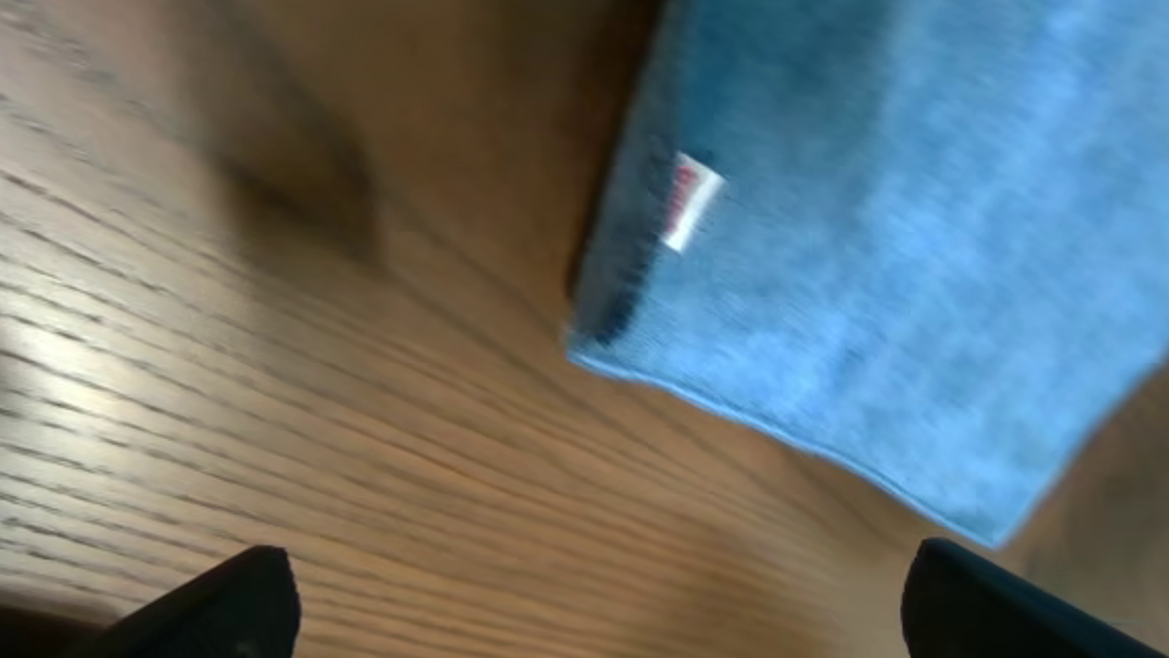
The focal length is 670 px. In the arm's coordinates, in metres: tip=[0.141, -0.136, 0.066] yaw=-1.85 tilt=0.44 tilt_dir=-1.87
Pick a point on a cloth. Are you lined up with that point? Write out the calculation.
Cloth: pixel (954, 257)
Where the gripper would land: (445, 348)
Error right in the picture ≈ 0.165 m
Error up in the picture ≈ 0.002 m
Picture right, in the arm's axes = (cos(yaw), sin(yaw)) = (cos(-1.85), sin(-1.85)) = (-0.276, -0.961)
Picture up, in the arm's axes = (-sin(yaw), cos(yaw)) = (0.961, -0.276)
Move = error right * picture right + error up * picture up = 0.165 * (-0.276, -0.961) + 0.002 * (0.961, -0.276) = (-0.044, -0.159) m
New position = tip + move = (0.141, -0.136) + (-0.044, -0.159) = (0.097, -0.295) m
Length of the move = sqrt((-0.044)^2 + (-0.159)^2) = 0.165 m
Lined up (within 0.02 m)? 0.165 >= 0.02, so no
